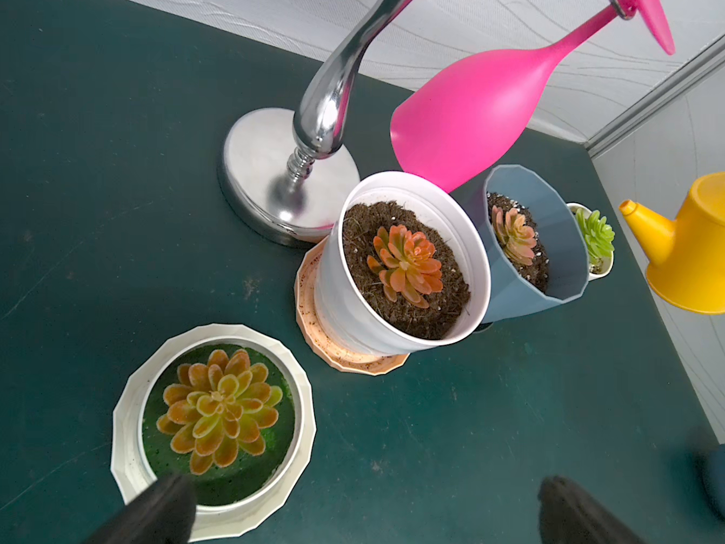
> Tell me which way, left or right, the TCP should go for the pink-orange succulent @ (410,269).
Right.
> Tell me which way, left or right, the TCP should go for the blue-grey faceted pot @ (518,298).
Right.
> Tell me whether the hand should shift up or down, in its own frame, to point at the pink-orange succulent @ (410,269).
Go down.
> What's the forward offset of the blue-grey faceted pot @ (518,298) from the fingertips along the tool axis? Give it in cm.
Still 21.8 cm.
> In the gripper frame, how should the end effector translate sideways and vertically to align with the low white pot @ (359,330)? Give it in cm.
Move the gripper 0.6 cm left and 5.3 cm down.
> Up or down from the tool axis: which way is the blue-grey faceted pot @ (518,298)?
Shift down.
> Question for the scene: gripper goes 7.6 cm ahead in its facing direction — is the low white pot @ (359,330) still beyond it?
Yes.
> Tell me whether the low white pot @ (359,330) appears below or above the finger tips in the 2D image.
In the 2D image, the low white pot @ (359,330) is above the finger tips.
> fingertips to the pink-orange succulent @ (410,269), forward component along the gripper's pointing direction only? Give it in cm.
I'd say 18.4 cm.
